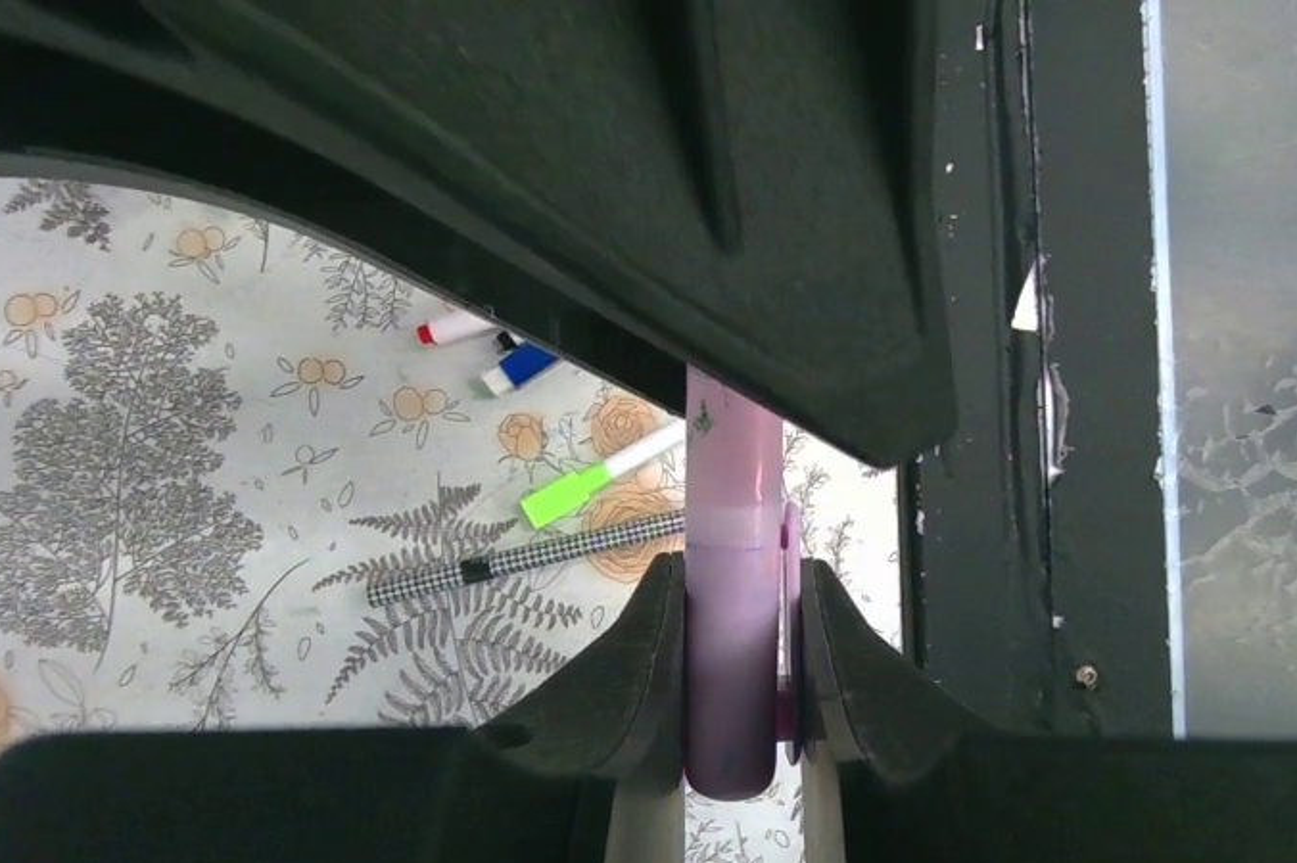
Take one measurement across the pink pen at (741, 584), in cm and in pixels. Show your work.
Actual size ≈ 1.4 cm
Edge pixels: (685, 584), (781, 585)
Apparent size = √((781 − 685)² + (585 − 584)²) = 96 px
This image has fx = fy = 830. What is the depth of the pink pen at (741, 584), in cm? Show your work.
Distance from the camera = focal length × actual size ÷ apparent size = 830 × 1.4 ÷ 96 = 12.1 cm
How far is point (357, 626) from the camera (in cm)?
31.2
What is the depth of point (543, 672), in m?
0.33
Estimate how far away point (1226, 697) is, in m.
0.39
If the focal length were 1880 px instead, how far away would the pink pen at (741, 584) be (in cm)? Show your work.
Distance from the camera = focal length × actual size ÷ apparent size = 1880 × 1.4 ÷ 96 = 27.4 cm
